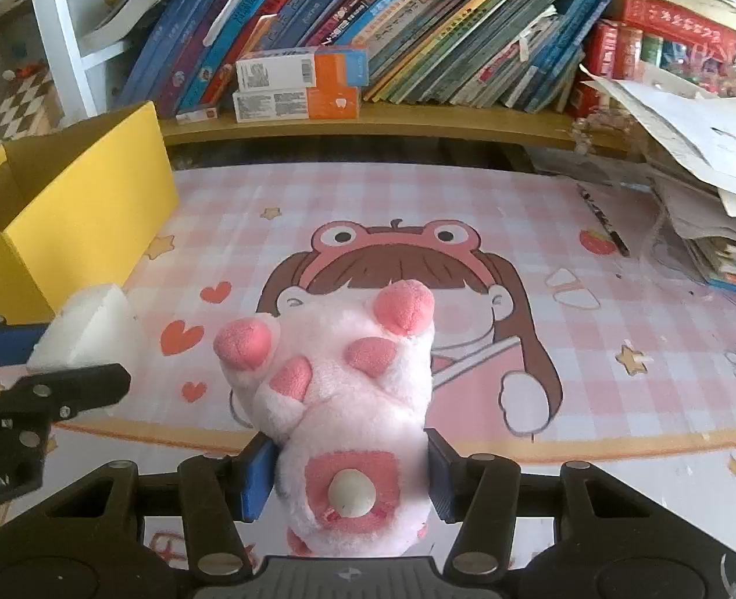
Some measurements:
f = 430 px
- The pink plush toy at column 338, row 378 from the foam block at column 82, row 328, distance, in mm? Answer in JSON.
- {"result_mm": 111}
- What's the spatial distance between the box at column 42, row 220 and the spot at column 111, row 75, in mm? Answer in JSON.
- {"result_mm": 415}
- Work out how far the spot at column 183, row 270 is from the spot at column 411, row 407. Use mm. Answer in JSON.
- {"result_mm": 276}
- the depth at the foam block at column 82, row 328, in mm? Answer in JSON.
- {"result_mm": 150}
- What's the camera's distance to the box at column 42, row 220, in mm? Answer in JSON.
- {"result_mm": 225}
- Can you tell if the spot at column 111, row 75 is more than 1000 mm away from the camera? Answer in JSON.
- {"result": false}
